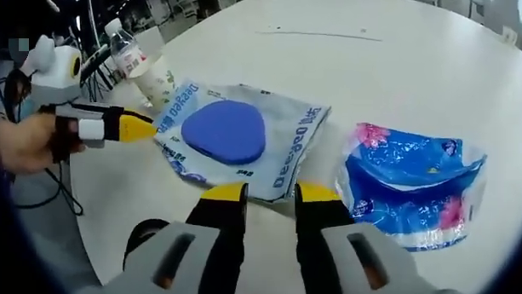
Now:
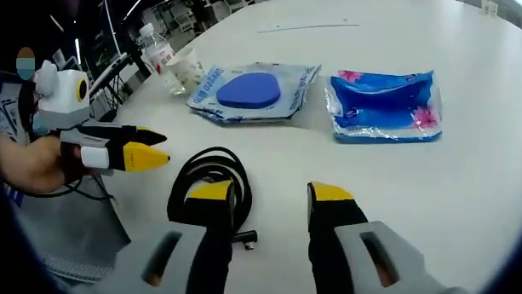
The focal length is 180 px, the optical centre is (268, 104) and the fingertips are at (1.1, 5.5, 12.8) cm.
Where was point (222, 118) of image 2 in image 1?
[182, 170]
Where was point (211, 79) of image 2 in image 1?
[181, 100]
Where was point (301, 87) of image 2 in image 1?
[296, 151]
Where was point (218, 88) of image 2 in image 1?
[187, 115]
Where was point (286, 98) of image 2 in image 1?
[272, 160]
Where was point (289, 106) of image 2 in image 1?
[275, 180]
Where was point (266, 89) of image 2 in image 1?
[247, 134]
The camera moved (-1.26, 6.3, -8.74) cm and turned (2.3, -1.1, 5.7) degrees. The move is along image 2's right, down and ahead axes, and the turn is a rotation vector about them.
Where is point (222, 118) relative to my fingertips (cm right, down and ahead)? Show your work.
Match in image 1: (182, 170)
Lens distortion: too large to triangulate
Estimated depth ≈ 25.2 cm
Right of the camera ≈ -6.6 cm
Down from the camera ≈ 1.9 cm
Offset = (right, down, depth) - fingertips = (-6.6, 1.9, 25.2) - (1.1, 5.5, 12.8) = (-7.7, -3.6, 12.4) cm
Between the fingers? no
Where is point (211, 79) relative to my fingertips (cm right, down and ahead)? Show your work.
Match in image 1: (181, 100)
Lens distortion: small
Without the rotation = (181, 100) rotated by (-2.3, 1.1, -5.7) degrees = (186, 116)
Disparity in y = 116 - 79 = 37 px
Pixels from centre = 116 - 104 = 12 px
Depth = (focal length × move down - pixels from centre × move ahead) / disparity = (180 × 6.3 - 12 × (-8.74)) / 37 = (1134 - (-104.88)) / 37 = 1238.88 / 37 = 33.5 cm
Right of the camera ≈ -11.0 cm
Down from the camera ≈ -4.9 cm
Offset = (right, down, depth) - fingertips = (-11.0, -4.9, 33.5) - (1.1, 5.5, 12.8) = (-12.1, -10.4, 20.7) cm
Between the fingers? no
